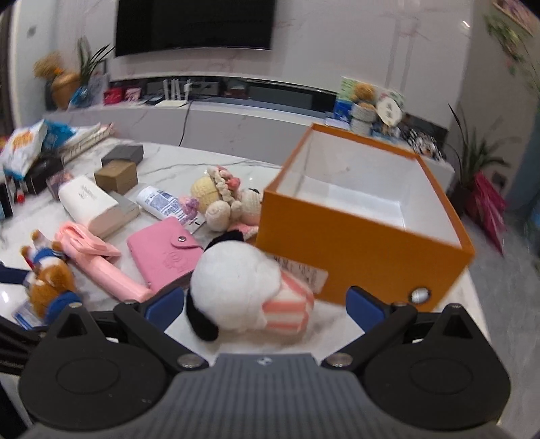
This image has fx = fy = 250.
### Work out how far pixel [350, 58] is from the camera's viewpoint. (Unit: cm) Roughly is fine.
Close to 118 cm.

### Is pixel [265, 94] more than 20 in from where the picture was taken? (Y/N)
Y.

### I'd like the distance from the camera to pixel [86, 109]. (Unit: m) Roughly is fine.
Maybe 1.48 m.

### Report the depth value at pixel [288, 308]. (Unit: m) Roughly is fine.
The camera is 0.20 m from pixel [288, 308].

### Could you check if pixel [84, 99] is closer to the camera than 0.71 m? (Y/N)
N.

